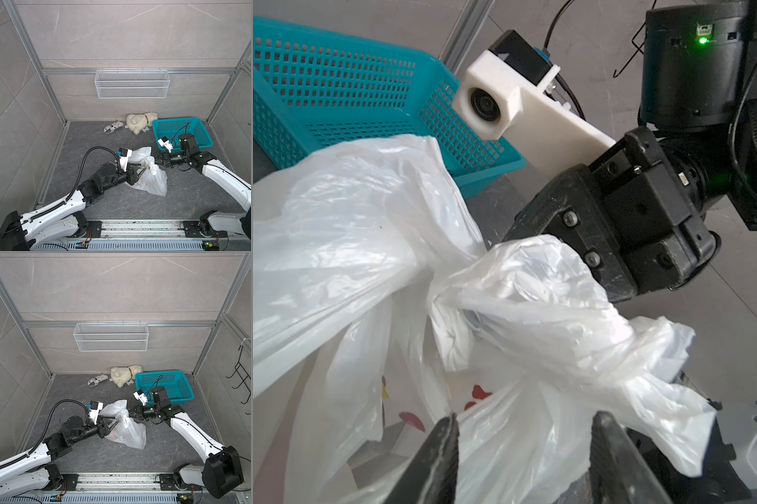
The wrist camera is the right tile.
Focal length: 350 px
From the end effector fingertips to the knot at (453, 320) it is 4.6 cm.
